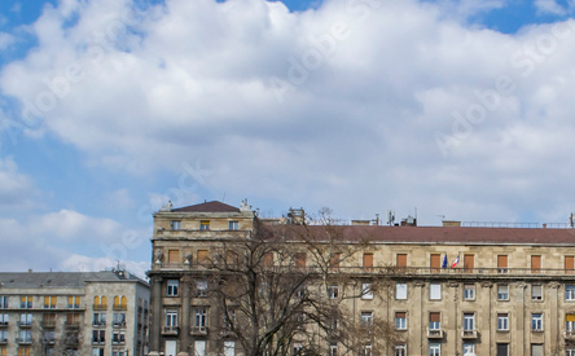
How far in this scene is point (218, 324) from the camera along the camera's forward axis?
189ft

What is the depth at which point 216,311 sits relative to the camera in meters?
59.4

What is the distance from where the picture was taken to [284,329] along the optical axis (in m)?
48.8

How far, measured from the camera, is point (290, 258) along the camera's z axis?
52.3 metres

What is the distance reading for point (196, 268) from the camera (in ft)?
248

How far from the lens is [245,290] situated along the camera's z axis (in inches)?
1892

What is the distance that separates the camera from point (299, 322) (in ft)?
156

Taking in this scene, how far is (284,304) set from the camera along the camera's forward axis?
45.1m

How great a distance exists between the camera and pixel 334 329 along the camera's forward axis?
157ft
